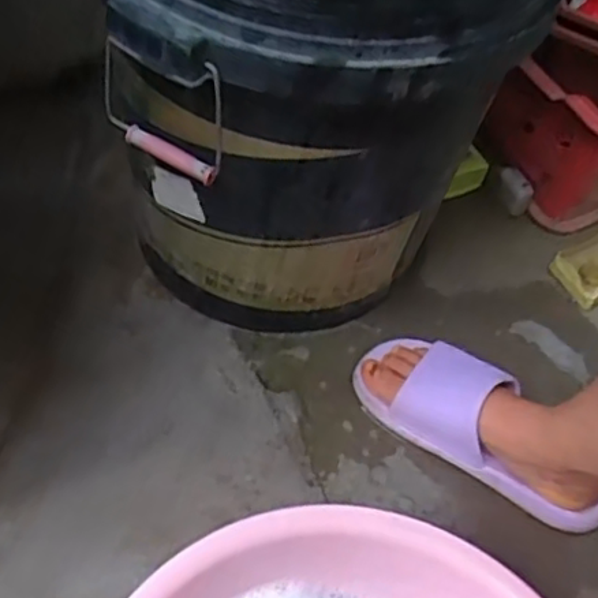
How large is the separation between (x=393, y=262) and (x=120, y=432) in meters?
0.304

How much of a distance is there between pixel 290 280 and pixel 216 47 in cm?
27.7

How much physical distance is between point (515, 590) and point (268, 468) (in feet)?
0.764

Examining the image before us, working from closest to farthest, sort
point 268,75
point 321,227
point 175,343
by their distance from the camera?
point 268,75, point 321,227, point 175,343

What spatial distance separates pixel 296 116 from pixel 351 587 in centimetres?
36.0

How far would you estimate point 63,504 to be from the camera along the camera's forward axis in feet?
2.219

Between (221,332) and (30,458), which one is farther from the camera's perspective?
(221,332)

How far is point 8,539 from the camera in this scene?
25.76 inches

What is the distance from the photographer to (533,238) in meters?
0.909

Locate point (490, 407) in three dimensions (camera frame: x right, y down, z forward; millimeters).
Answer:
(168, 94, 689)

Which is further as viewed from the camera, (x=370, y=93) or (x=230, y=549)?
(x=230, y=549)

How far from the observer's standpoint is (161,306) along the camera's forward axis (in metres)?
0.794

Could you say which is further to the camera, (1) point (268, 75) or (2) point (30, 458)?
(2) point (30, 458)

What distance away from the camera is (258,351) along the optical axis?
0.767m

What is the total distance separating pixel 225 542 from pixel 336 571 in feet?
0.329

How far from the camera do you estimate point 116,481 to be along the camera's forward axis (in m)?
0.689

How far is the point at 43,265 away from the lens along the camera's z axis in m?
0.814

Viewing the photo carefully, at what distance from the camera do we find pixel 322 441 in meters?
0.727

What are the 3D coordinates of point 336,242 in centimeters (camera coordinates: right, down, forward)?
(3.2, -5.0, 65.6)

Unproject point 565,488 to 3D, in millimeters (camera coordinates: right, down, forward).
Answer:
(227, 160, 677)

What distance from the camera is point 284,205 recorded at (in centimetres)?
60.6

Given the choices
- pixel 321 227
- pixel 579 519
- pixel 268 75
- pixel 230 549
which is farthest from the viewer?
pixel 579 519

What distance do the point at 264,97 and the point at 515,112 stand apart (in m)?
0.494
